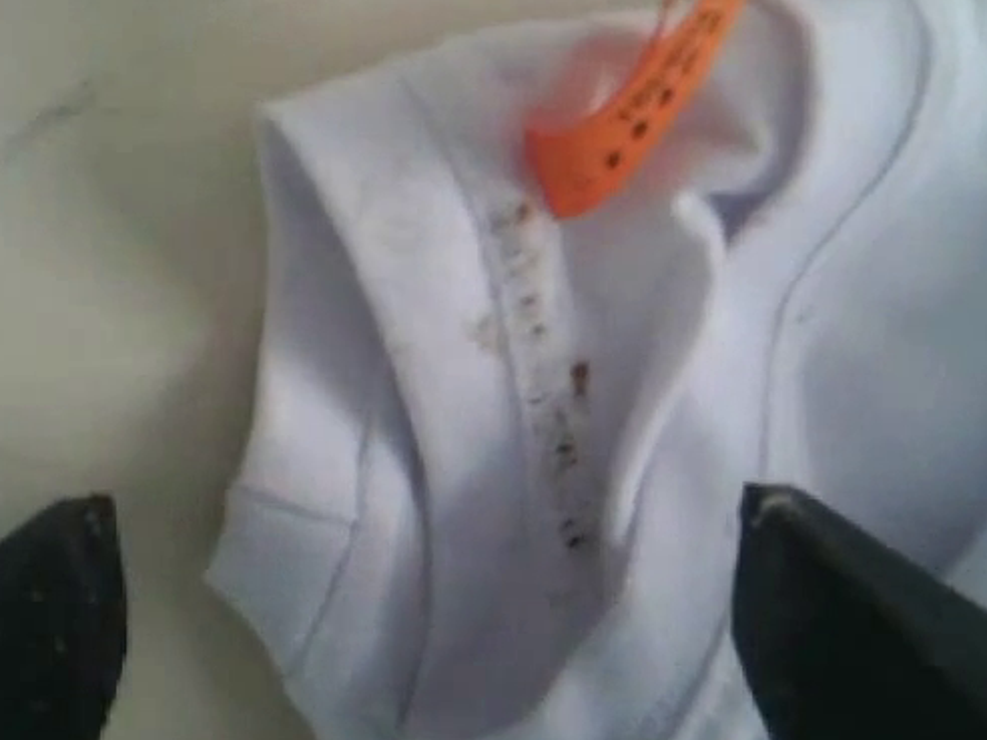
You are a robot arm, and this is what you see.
1. how far ahead along the gripper direction is the T-shirt at (442,528)
1.4 cm.
2. How much left-right adjustment before the fingers are lined up with the T-shirt at (442,528)?
Right: 0.2 cm.
